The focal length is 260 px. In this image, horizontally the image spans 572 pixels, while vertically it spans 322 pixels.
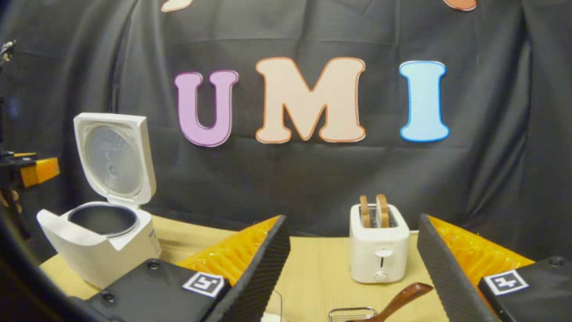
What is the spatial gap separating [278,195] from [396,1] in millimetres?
969

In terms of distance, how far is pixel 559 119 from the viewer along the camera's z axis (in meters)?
0.481

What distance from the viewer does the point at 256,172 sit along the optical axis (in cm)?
94.7

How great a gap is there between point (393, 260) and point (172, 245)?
0.651m

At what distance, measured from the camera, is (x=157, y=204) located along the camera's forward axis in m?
1.036

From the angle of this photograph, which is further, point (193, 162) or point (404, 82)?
point (193, 162)

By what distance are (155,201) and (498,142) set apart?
57.42 inches

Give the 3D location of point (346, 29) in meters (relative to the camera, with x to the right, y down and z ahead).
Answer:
(0.197, -0.540, 0.786)

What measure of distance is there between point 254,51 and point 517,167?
1.166 m

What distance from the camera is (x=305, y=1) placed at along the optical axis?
78.6cm

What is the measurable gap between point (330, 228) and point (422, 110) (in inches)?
23.87

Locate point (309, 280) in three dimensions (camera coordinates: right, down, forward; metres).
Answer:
(0.036, 0.356, 0.597)

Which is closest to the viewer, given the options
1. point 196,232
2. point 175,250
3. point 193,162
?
point 175,250

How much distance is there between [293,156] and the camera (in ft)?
2.981

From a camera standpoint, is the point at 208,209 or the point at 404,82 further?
the point at 208,209

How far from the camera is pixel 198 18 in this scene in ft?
2.777

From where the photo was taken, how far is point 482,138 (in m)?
0.712

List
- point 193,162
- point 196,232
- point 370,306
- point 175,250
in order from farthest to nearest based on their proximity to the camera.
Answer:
point 193,162 > point 196,232 > point 175,250 > point 370,306

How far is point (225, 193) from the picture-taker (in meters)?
0.987

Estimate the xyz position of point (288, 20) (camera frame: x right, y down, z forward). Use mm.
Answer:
(-22, -583, 815)

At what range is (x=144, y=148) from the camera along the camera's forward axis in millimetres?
542

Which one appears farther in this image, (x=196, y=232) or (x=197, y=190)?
(x=197, y=190)

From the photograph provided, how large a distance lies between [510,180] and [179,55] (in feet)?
4.812
